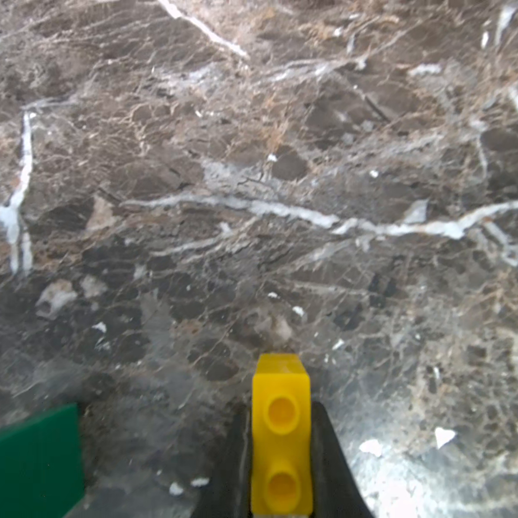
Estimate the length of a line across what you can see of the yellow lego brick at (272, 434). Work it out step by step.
Real size ~ 1.5 cm
Opposite edges: (252, 434), (310, 434)
Apparent size = 310 - 252 = 58 px
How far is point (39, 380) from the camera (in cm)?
11.5
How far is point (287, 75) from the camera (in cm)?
14.0
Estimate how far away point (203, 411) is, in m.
0.11
